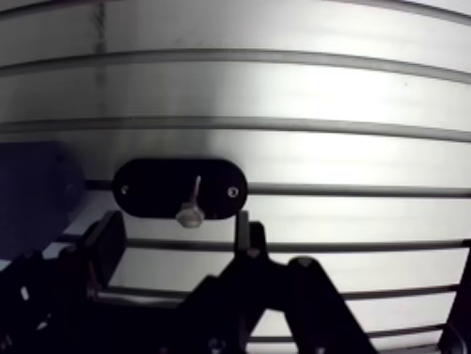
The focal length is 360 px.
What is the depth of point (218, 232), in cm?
28.7
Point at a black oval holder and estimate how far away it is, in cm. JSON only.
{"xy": [152, 185], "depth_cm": 26.3}
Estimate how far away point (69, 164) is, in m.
0.266
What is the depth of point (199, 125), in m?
0.267
